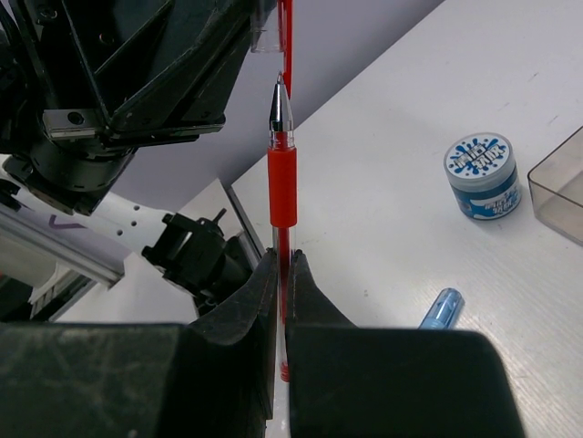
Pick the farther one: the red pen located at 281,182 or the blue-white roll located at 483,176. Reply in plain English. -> the blue-white roll
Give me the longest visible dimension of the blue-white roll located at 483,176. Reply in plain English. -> Around 91 millimeters, longest side.
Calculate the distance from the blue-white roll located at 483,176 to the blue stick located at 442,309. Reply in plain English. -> Around 133 millimeters, point to point.
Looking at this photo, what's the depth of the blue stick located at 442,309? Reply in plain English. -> Estimated at 345 millimeters.
